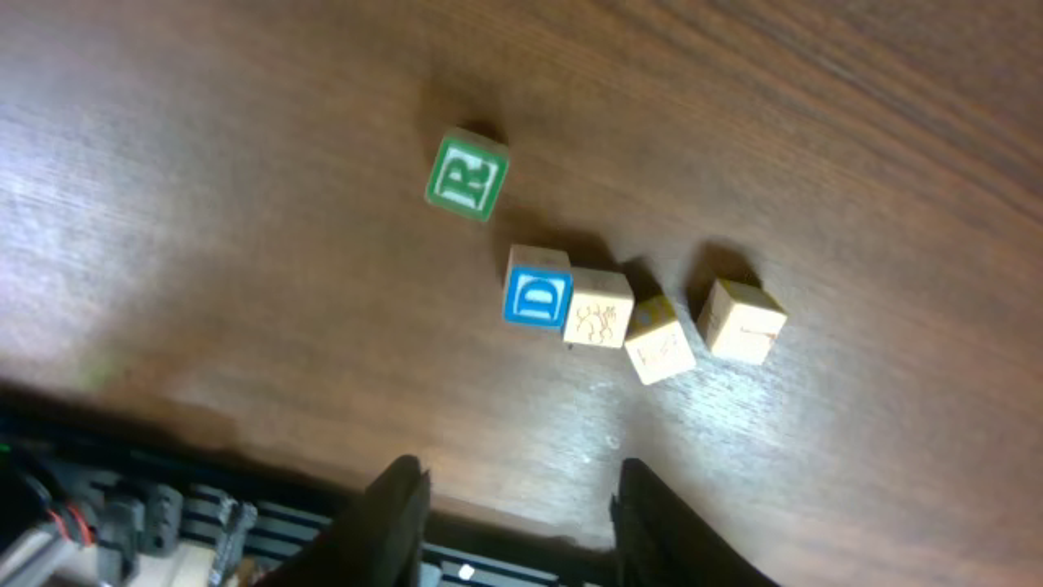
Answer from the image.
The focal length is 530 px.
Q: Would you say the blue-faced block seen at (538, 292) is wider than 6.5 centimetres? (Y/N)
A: N
